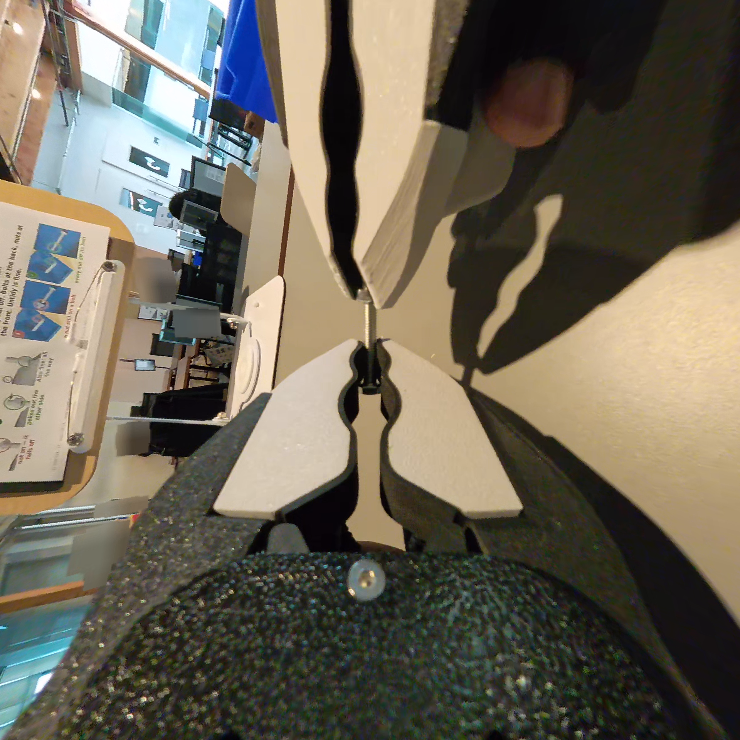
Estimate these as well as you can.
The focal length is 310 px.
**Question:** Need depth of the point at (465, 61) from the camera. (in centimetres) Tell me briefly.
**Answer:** About 6.3 centimeters.

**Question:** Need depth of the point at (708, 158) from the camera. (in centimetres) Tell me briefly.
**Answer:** About 9.6 centimeters.

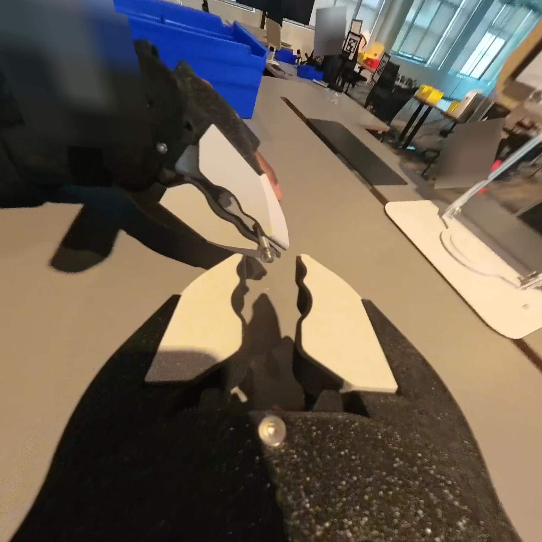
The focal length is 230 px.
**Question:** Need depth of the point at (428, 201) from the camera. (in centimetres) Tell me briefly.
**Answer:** About 39.1 centimeters.

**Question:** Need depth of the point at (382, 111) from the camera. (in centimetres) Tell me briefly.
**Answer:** About 265.9 centimeters.

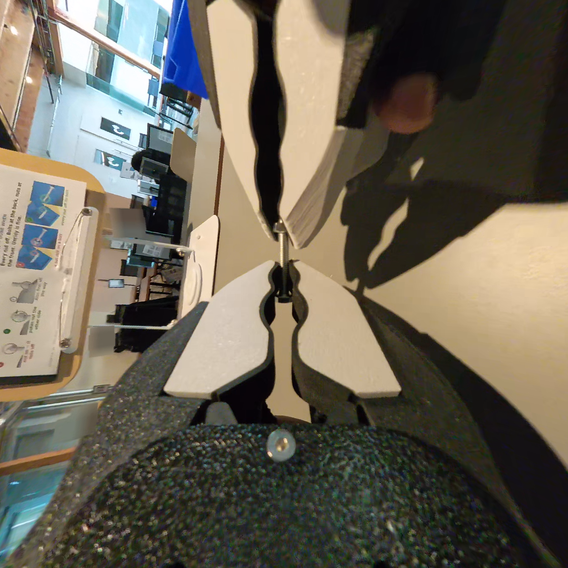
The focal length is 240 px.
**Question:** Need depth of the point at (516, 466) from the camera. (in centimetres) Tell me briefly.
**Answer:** About 8.9 centimeters.

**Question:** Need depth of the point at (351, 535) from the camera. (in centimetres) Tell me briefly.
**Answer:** About 3.9 centimeters.

